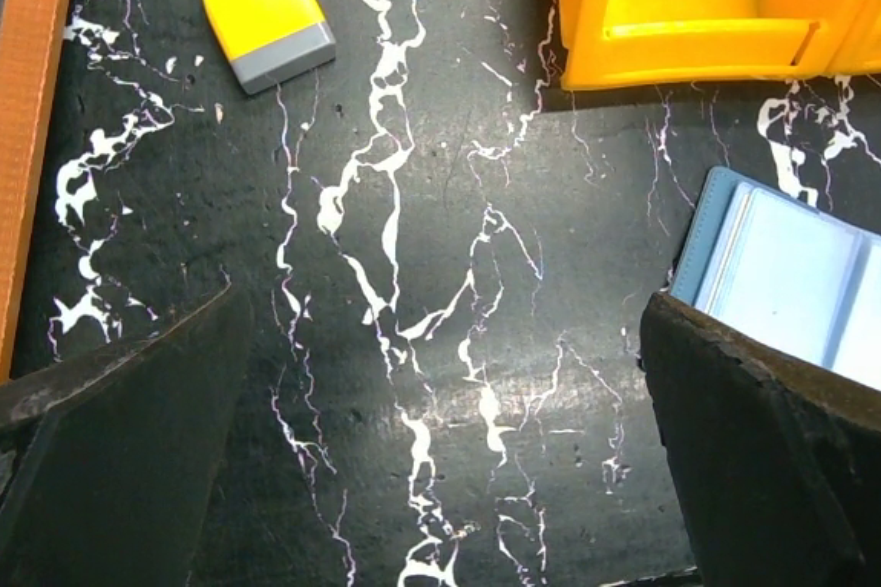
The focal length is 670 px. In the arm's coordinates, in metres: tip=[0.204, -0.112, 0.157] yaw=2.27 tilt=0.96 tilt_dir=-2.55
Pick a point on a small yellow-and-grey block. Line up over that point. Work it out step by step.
Small yellow-and-grey block: pixel (261, 5)
Spot straight below the gripper: (396, 290)
Error right in the picture ≈ -0.057 m
Error up in the picture ≈ 0.116 m
Picture right, in the arm's axes = (cos(yaw), sin(yaw)) = (cos(2.27), sin(2.27)) = (-0.644, 0.765)
Picture up, in the arm's axes = (-sin(yaw), cos(yaw)) = (-0.765, -0.644)
Move = error right × picture right + error up × picture up = -0.057 × (-0.644, 0.765) + 0.116 × (-0.765, -0.644) = (-0.052, -0.118) m
New position = tip + move = (0.204, -0.112) + (-0.052, -0.118) = (0.152, -0.230) m
Length of the move = √((-0.052)² + (-0.118)²) = 0.129 m
Lined up before moving (within 0.02 m)? 0.129 ≥ 0.02, so no
